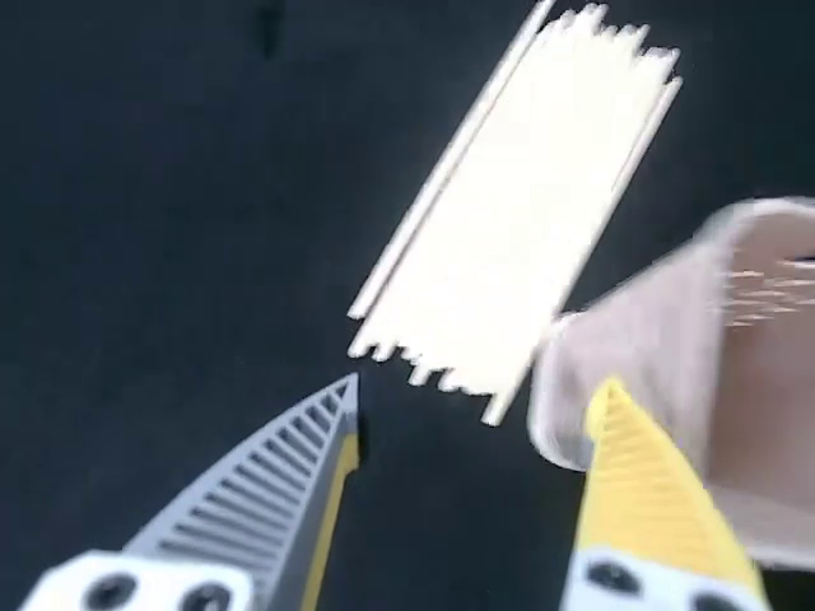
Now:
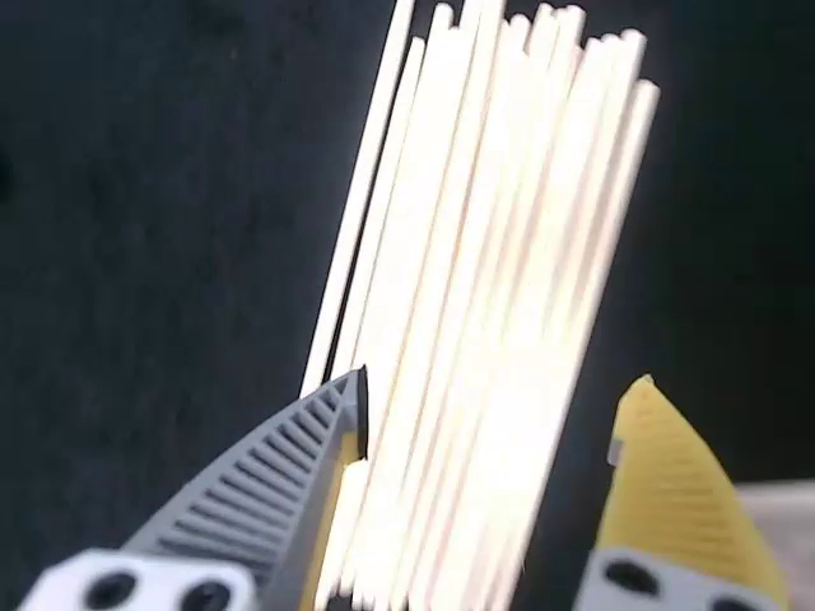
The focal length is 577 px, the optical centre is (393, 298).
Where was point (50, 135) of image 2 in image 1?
[306, 36]
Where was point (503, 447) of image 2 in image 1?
[527, 269]
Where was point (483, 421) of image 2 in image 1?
[517, 250]
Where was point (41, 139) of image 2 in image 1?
[301, 37]
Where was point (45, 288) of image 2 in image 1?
[271, 114]
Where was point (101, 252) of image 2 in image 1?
[312, 102]
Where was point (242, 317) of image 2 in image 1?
[384, 156]
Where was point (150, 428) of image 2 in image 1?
[305, 210]
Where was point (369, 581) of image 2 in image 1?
[420, 338]
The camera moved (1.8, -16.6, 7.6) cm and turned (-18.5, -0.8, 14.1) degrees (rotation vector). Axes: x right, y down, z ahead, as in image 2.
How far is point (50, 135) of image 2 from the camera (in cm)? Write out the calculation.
In image 1: (306, 36)
Lens distortion: small
With the camera's turn undone = (306, 36) rotated by (18.5, 0.8, -14.1) degrees = (194, -196)
Parallax in y = -196 - 135 = -331 px
Pixels from centre = -196 - 298 = -494 px
Depth = (focal length × move down - pixels from centre × move ahead) / parallax = (577 × (-16.6) - (-494) × 7.6) / (-331) = (-9578.2 - (-3754.4)) / (-331) = -5823.8 / (-331) = 17.6 cm
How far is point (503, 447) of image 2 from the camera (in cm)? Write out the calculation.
In image 1: (527, 269)
Lens distortion: small
With the camera's turn undone = (527, 269) rotated by (18.5, 0.8, -14.1) degrees = (511, 37)
Parallax in y = 37 - 447 = -410 px
Pixels from centre = 37 - 298 = -261 px
Depth = (focal length × move down - pixels from centre × move ahead) / parallax = (577 × (-16.6) - (-261) × 7.6) / (-410) = (-9578.2 - (-1983.6)) / (-410) = -7594.6 / (-410) = 18.5 cm
